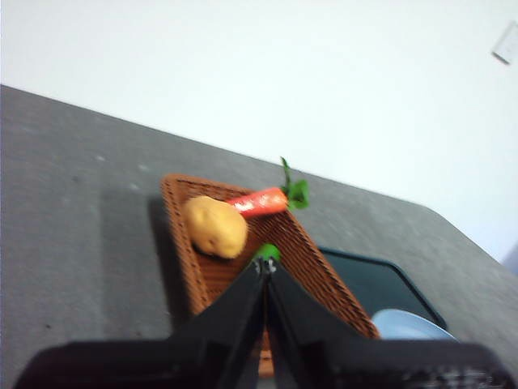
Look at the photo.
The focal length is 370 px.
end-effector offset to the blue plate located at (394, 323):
174 mm to the right, 264 mm down and 289 mm forward.
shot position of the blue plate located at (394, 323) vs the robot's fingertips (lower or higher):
Lower.
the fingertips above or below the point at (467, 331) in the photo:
Above.
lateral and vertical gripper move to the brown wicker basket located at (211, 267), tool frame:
63 mm to the left and 159 mm down.
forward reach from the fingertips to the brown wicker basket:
259 mm.
